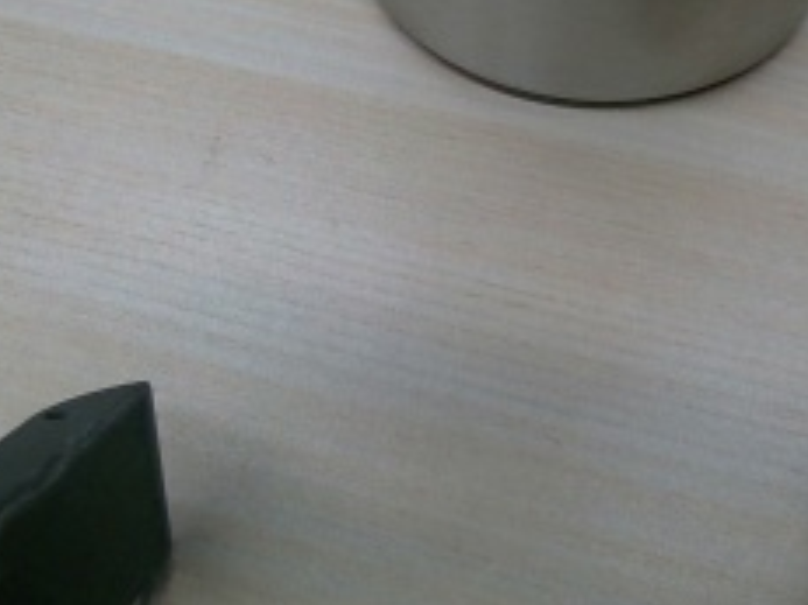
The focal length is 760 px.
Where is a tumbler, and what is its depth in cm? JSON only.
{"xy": [596, 12], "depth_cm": 11.4}
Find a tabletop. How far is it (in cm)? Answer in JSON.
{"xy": [424, 379], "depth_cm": 10.8}
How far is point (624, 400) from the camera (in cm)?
10.6
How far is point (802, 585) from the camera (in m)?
0.10
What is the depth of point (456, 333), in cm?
11.1
